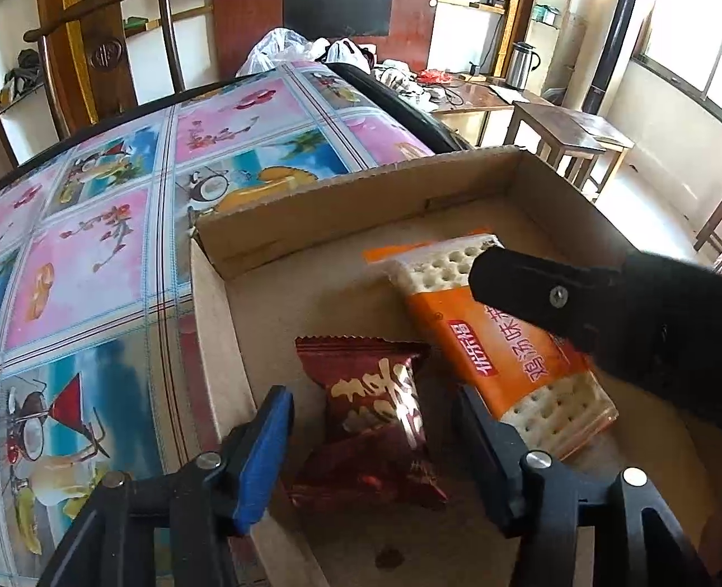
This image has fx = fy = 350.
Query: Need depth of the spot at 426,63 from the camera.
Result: In this image, the depth of the spot at 426,63 is roughly 60.6 inches.
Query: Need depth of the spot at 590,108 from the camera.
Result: In this image, the depth of the spot at 590,108 is roughly 71.9 inches.
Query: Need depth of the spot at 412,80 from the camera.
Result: In this image, the depth of the spot at 412,80 is roughly 50.4 inches.
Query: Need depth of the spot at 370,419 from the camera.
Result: In this image, the depth of the spot at 370,419 is roughly 4.1 inches.
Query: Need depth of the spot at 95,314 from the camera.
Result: In this image, the depth of the spot at 95,314 is roughly 6.3 inches.
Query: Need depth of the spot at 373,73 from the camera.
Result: In this image, the depth of the spot at 373,73 is roughly 49.3 inches.
